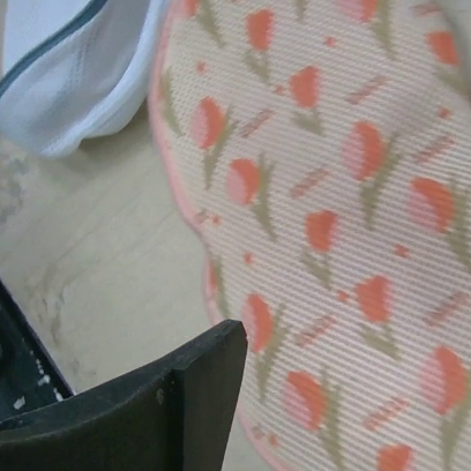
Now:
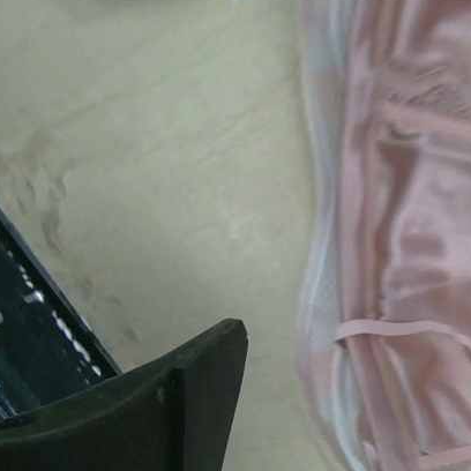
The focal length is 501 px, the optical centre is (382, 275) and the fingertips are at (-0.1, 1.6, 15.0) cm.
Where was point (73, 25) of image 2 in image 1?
[68, 196]
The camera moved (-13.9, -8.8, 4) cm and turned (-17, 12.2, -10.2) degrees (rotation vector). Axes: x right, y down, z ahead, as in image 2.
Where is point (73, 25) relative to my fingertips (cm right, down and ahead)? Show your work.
Same point in image 1: (68, 196)
Lens distortion: small
With the camera's turn undone = (68, 196) rotated by (17, -12.2, 10.2) degrees = (-123, -91)
Parallax in x = -123 - 73 = -196 px
Pixels from centre = -123 - 382 = -505 px
Depth = (focal length · move right - pixels from centre · move ahead) / parallax = (501 · (-13.9) - (-505) · 4) / (-196) = (-6963.9 - (-2020)) / (-196) = -4943.9 / (-196) = 25.2 cm
Right of the camera ≈ -15.8 cm
Down from the camera ≈ -12.8 cm
From the fingertips = (right, down, depth) - fingertips = (-15.8, -12.8, 25.2) - (-0.1, 1.6, 15.0) = (-15.7, -14.4, 10.2) cm
Between the fingers? no
